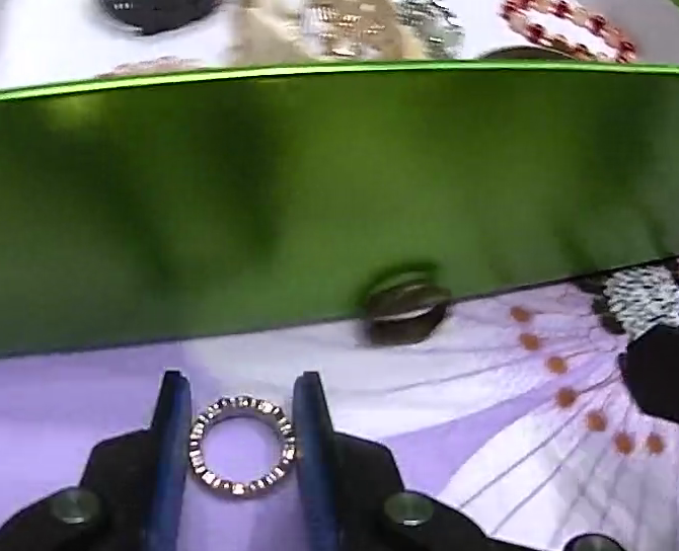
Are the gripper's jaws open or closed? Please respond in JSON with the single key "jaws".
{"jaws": "open"}
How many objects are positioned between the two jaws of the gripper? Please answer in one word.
One
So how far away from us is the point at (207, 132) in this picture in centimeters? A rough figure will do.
About 9 cm.
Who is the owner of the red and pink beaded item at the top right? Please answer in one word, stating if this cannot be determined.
Undeterminable
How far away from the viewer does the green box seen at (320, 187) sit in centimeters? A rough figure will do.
About 11 cm.
